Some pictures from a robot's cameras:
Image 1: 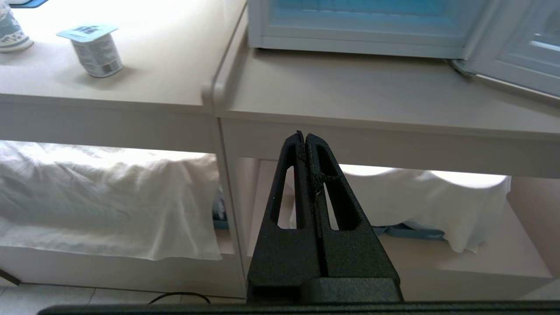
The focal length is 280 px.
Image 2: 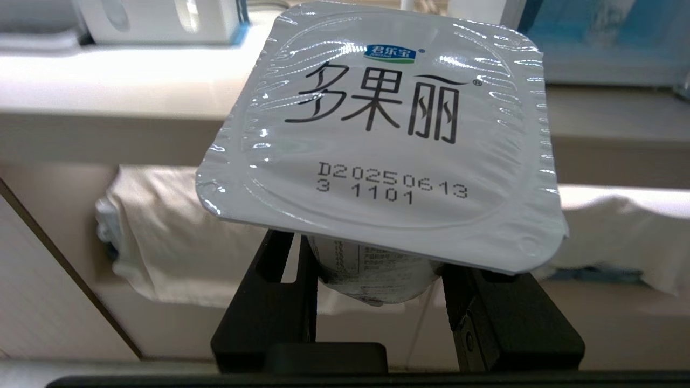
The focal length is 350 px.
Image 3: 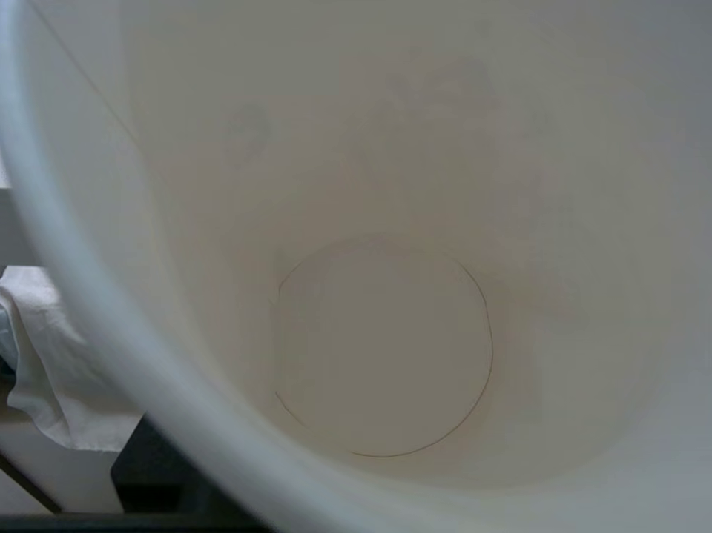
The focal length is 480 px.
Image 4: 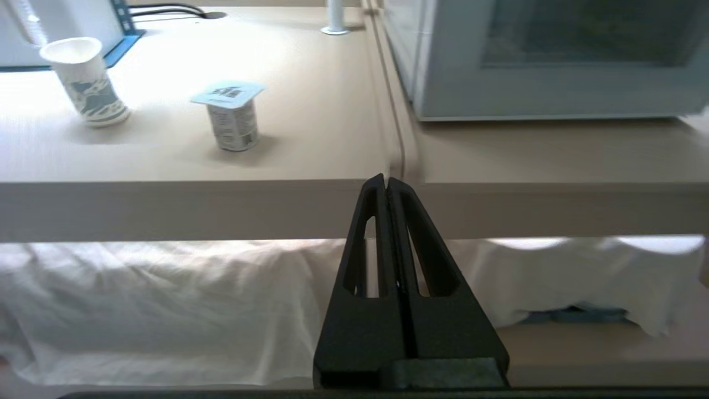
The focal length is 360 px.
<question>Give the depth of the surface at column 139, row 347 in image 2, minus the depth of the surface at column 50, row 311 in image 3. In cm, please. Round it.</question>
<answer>34 centimeters</answer>
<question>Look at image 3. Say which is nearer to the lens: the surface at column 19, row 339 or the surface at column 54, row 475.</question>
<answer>The surface at column 19, row 339</answer>
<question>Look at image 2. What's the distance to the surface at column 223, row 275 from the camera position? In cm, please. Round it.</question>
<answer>87 centimeters</answer>
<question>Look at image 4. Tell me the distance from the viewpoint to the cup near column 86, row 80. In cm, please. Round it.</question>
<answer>40 centimeters</answer>
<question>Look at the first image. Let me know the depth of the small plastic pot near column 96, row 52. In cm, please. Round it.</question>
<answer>40 centimeters</answer>
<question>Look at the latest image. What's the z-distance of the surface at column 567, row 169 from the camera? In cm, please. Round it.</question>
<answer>40 centimeters</answer>
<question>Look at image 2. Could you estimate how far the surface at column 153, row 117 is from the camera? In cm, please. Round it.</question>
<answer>52 centimeters</answer>
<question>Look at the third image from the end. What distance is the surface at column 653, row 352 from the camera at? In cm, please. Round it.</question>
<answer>98 centimeters</answer>
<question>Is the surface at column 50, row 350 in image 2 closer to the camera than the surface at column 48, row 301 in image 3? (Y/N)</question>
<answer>N</answer>
